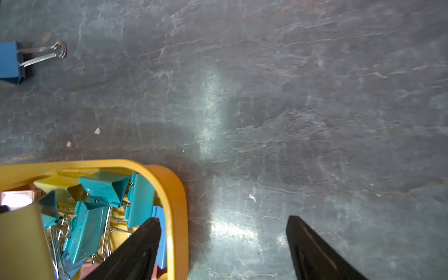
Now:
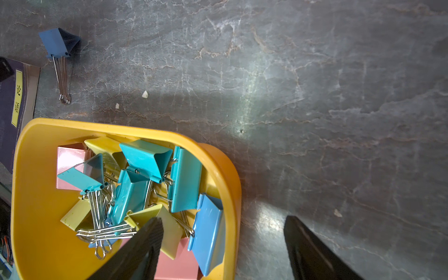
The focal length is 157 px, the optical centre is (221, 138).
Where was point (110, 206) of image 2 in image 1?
[67, 238]
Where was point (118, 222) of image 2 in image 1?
[76, 253]
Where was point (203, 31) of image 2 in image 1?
[145, 78]
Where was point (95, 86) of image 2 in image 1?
[42, 128]
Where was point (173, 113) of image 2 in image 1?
[125, 144]
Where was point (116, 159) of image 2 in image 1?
[70, 193]
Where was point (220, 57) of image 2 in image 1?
[160, 97]
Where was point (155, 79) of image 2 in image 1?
[106, 117]
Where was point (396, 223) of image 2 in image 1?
[282, 194]
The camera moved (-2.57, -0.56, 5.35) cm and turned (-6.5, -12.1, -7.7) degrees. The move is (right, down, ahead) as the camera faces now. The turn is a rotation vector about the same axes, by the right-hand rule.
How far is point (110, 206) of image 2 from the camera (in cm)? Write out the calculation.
Match in image 1: (67, 238)
Lens distortion: small, but non-square pixels can throw off triangulation
Depth by eye: about 16.4 cm
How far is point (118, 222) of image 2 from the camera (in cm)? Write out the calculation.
Match in image 1: (76, 253)
Lens distortion: small, but non-square pixels can throw off triangulation
Depth by eye: about 15.1 cm
